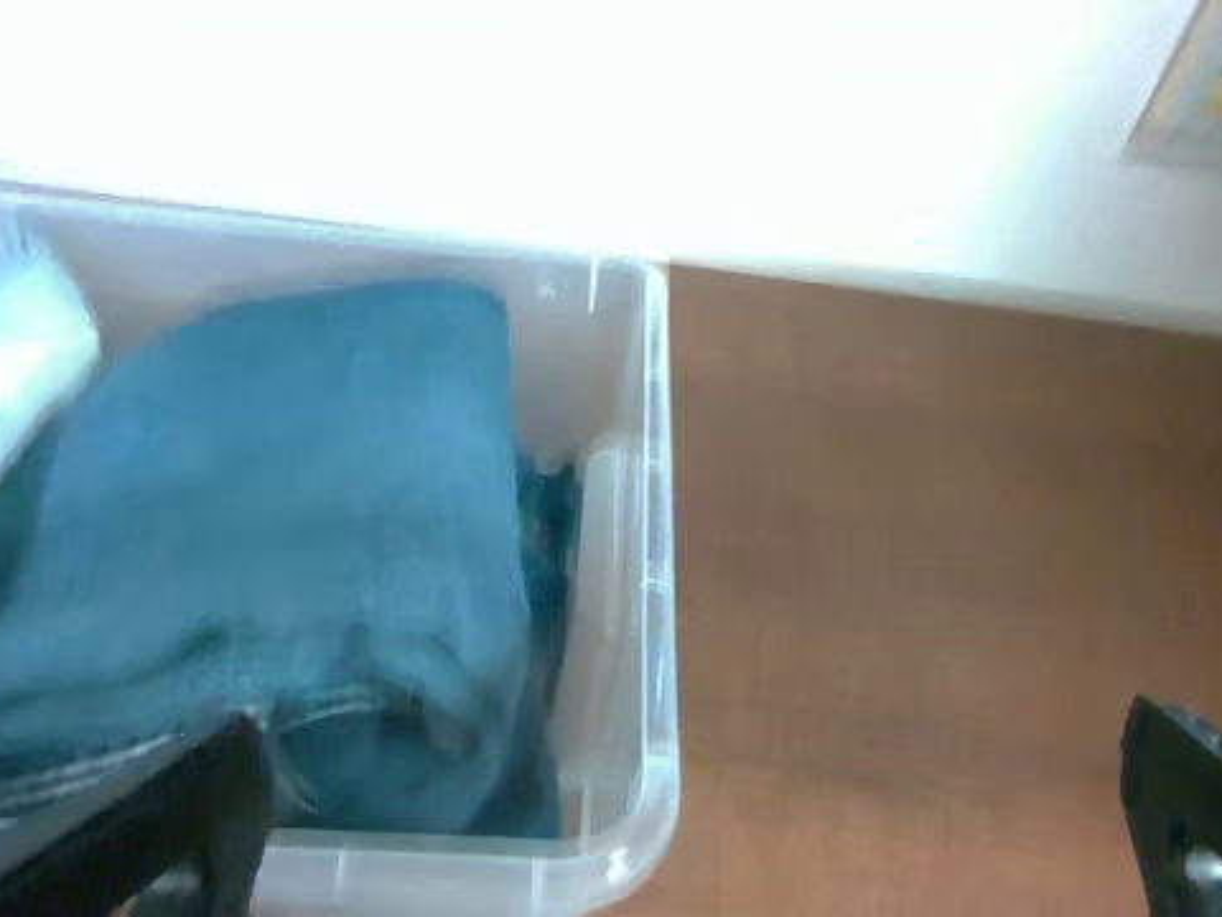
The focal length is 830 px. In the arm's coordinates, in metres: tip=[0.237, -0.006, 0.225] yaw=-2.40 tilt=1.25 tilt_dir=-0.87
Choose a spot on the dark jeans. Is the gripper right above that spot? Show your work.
Dark jeans: pixel (260, 533)
Spot straight below the gripper: below the image
Error right in the image ~ -0.106 m
Error up in the image ~ 0.114 m
Image right, in the arm's axes = (cos(yaw), sin(yaw)) = (cos(-2.40), sin(-2.40)) = (-0.737, -0.675)
Image up, in the arm's axes = (-sin(yaw), cos(yaw)) = (0.675, -0.737)
Move = error right * image right + error up * image up = -0.106 * (-0.737, -0.675) + 0.114 * (0.675, -0.737) = (0.155, -0.012) m
New position = tip + move = (0.237, -0.006) + (0.155, -0.012) = (0.392, -0.018) m
Distance to move = sqrt(0.155**2 + (-0.012)**2) = 0.155 m
Lined up (within 0.02 m)? 0.155 >= 0.02, so no
